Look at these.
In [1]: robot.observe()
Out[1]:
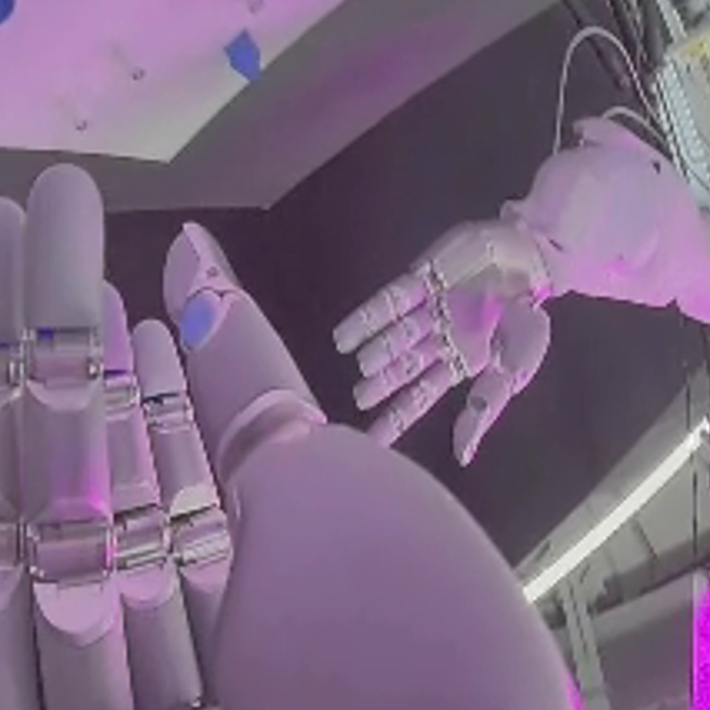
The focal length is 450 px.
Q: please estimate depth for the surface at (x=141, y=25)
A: 214 mm
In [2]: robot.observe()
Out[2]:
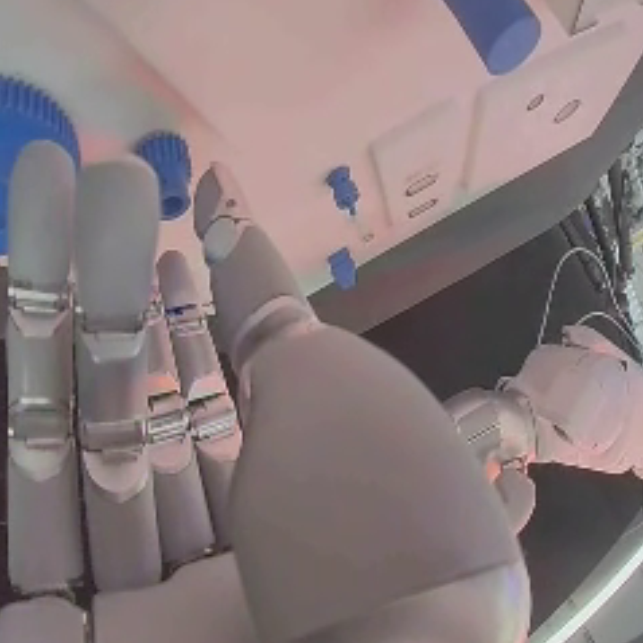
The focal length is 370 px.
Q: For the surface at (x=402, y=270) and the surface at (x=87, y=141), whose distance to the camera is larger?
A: The surface at (x=402, y=270)
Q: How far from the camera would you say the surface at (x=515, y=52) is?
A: 74 mm
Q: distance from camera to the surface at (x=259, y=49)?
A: 99 mm
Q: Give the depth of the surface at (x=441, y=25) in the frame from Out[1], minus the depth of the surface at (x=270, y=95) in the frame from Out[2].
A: 372 mm
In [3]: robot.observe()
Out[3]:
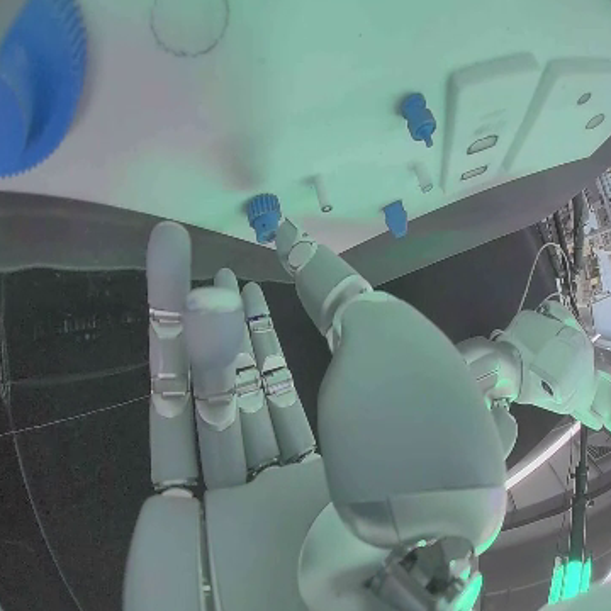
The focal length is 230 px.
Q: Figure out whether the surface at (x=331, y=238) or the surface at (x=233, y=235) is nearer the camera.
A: The surface at (x=233, y=235)
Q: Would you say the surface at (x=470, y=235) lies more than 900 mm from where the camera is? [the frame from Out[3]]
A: No
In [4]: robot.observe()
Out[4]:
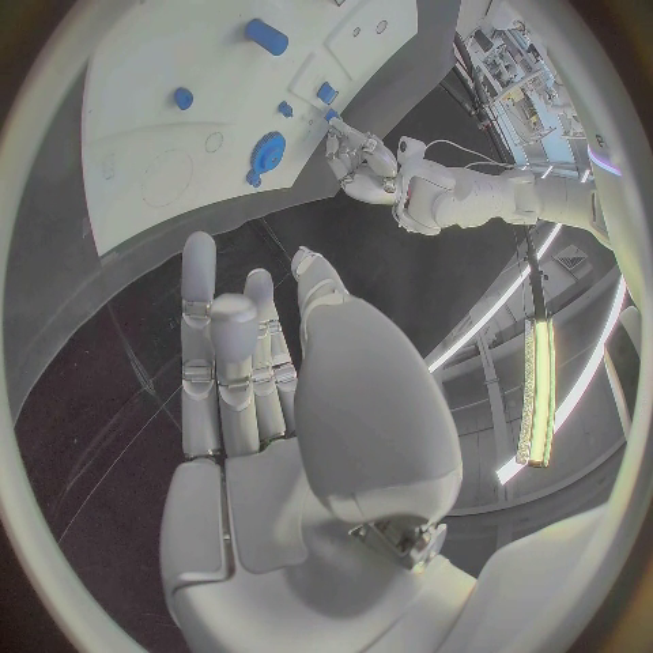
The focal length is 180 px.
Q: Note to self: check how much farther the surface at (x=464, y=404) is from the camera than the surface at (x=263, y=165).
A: 1859 mm
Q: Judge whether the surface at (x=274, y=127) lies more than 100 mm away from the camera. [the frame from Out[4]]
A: Yes
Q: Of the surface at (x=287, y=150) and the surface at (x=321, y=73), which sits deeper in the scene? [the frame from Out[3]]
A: The surface at (x=287, y=150)
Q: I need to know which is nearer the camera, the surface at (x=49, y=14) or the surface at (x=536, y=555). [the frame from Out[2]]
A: The surface at (x=49, y=14)
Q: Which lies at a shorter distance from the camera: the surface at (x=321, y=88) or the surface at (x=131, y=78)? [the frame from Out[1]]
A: The surface at (x=131, y=78)
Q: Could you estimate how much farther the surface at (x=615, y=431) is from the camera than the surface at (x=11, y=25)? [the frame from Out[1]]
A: 1176 mm
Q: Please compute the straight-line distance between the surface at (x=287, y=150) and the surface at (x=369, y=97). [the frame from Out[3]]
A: 47 mm
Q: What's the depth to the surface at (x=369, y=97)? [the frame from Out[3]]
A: 90 mm
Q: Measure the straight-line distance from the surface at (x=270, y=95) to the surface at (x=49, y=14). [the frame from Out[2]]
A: 76 mm
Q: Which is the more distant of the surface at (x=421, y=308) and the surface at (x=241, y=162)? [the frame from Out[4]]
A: The surface at (x=421, y=308)
